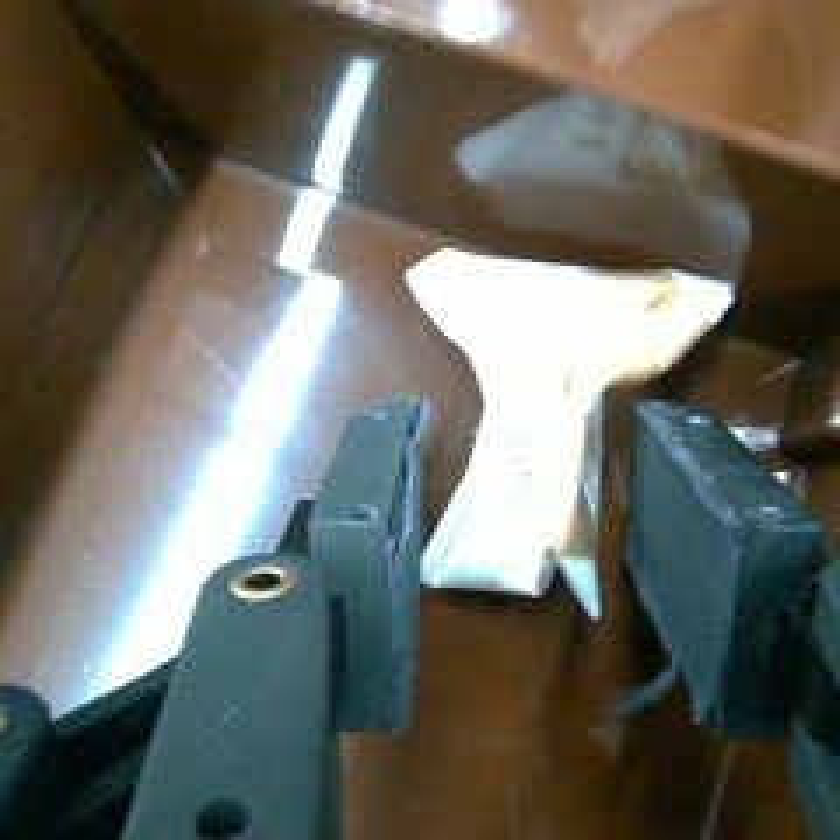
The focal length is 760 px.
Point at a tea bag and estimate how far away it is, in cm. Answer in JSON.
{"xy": [568, 330], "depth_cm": 9.7}
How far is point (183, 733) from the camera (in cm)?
5.0
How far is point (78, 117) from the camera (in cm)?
11.1
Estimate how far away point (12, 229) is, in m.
0.106
